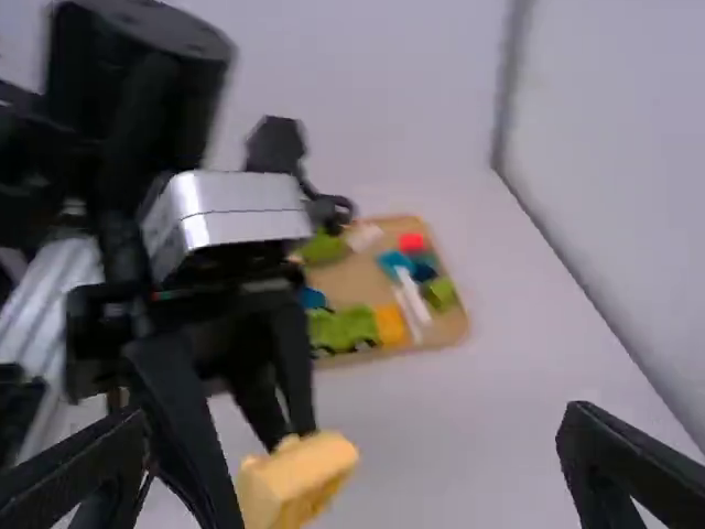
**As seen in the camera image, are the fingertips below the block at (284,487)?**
No.

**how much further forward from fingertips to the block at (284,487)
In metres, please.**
0.017 metres in the pointing direction.

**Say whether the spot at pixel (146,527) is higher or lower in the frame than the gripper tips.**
The spot at pixel (146,527) is lower in the frame.

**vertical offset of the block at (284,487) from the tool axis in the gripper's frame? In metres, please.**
Go 0.042 metres down.

